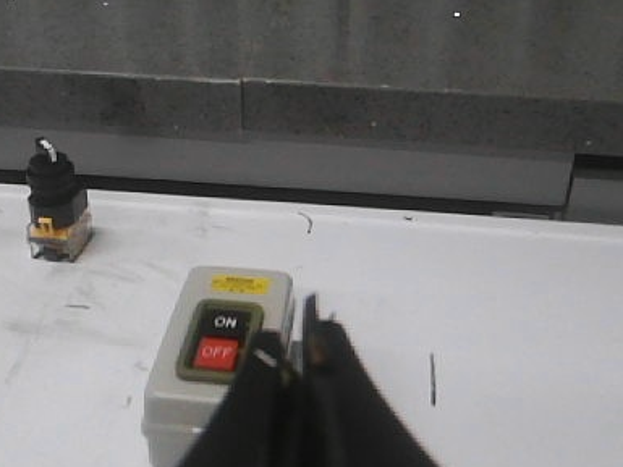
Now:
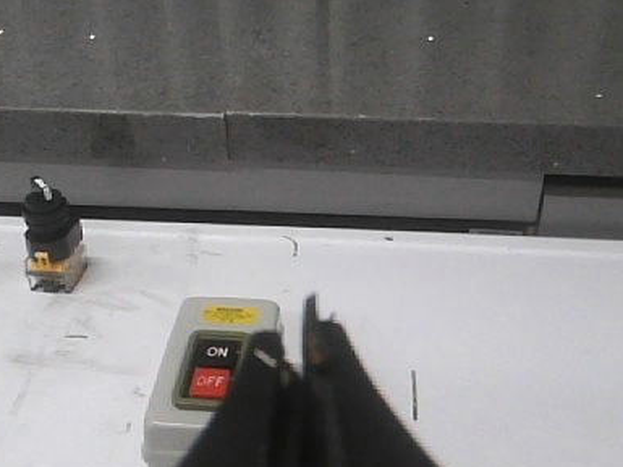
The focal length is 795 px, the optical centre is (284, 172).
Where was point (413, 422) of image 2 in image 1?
[429, 410]
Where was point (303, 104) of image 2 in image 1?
[323, 73]
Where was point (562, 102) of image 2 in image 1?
[596, 79]
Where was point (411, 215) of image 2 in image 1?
[432, 196]
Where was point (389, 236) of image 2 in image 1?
[408, 216]
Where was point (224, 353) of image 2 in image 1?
[232, 323]
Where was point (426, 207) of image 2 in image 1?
[448, 187]
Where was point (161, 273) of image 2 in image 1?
[168, 246]
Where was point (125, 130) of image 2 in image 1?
[136, 94]
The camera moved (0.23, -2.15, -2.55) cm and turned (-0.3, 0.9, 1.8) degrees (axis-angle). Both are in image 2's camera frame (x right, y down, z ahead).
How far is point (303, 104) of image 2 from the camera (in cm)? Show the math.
In image 1: (323, 73)
Lens distortion: small
Corrected for the turn = (323, 73) rotated by (0.3, -0.9, -1.8) degrees = (307, 68)
Disparity in y = 68 - 104 = -36 px
Pixels from centre = 68 - 172 = -104 px
Depth = (focal length × move down - pixels from centre × move ahead) / disparity = (795 × (-2.15) - (-104) × (-2.55)) / (-36) = (-1709.25 - 265.2) / (-36) = -1974.45 / (-36) = 54.8 cm
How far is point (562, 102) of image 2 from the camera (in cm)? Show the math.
In image 1: (596, 79)
Lens distortion: small
Corrected for the turn = (596, 79) rotated by (0.3, -0.9, -1.8) degrees = (579, 66)
Disparity in y = 66 - 102 = -36 px
Pixels from centre = 66 - 172 = -106 px
Depth = (focal length × move down - pixels from centre × move ahead) / disparity = (795 × (-2.15) - (-106) × (-2.55)) / (-36) = (-1709.25 - 270.3) / (-36) = -1979.55 / (-36) = 55.0 cm
